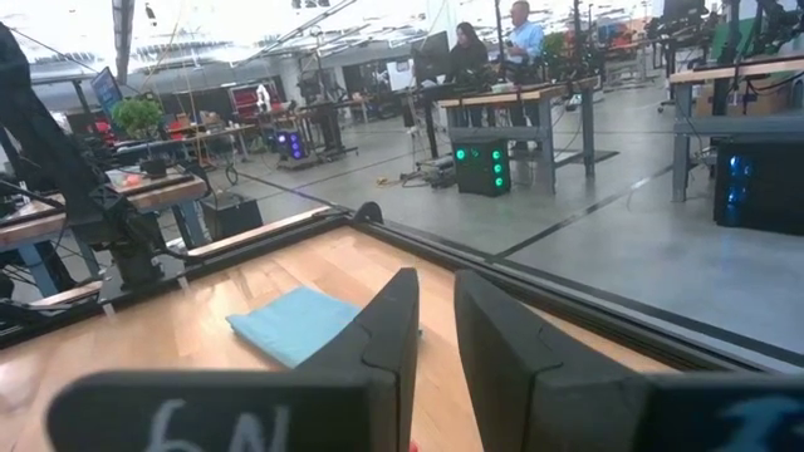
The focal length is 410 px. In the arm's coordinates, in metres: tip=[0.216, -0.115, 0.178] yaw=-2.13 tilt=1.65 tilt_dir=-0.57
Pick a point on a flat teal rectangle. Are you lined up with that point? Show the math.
Flat teal rectangle: at (299, 322)
Going straight down, the gripper lands: below the image
Error right in the image ≈ -0.165 m
Error up in the image ≈ 0.324 m
Image right, in the arm's axes = (cos(yaw), sin(yaw)) = (cos(-2.13), sin(-2.13)) = (-0.531, -0.848)
Image up, in the arm's axes = (-sin(yaw), cos(yaw)) = (0.848, -0.531)
Move = error right × image right + error up × image up = -0.165 × (-0.531, -0.848) + 0.324 × (0.848, -0.531) = (0.362, -0.032) m
Target = tip + move = (0.216, -0.115) + (0.362, -0.032) = (0.578, -0.147) m
Distance to move = √(0.362² + (-0.032)²) = 0.363 m
Lined up (within 0.02 m)? 0.363 ≥ 0.02, so no
